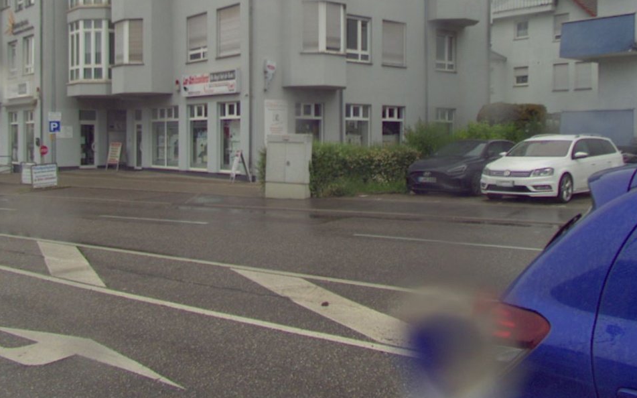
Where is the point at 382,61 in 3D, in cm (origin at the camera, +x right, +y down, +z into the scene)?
(242, -516, 2579)

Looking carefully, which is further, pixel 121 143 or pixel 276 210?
pixel 121 143

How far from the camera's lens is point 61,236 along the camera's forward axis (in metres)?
10.6

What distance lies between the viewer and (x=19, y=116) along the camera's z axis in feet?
96.6

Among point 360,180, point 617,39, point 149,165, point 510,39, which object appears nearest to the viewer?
point 360,180

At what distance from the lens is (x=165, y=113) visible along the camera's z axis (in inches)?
1027

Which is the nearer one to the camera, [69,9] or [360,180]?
[360,180]

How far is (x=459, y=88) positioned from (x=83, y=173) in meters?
16.6

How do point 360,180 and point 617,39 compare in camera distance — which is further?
point 617,39

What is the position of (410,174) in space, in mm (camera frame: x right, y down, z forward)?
(2263, -617, 17068)

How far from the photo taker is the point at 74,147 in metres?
28.1

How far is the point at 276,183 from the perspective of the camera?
1658 cm

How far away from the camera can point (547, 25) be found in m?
39.3

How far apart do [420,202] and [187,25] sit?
1336 centimetres

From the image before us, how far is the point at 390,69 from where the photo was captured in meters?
26.1

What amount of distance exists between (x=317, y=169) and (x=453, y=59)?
14.6 metres

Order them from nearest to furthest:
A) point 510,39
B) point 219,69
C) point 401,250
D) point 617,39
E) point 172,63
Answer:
point 401,250 → point 617,39 → point 219,69 → point 172,63 → point 510,39

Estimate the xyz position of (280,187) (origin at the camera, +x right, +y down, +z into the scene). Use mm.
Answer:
(-961, -286, 16536)

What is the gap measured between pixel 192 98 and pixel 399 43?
27.9 feet

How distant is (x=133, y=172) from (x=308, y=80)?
10039 mm

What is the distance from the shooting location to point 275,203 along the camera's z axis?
1613cm

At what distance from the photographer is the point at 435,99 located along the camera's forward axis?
1111 inches

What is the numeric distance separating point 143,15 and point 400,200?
13817mm
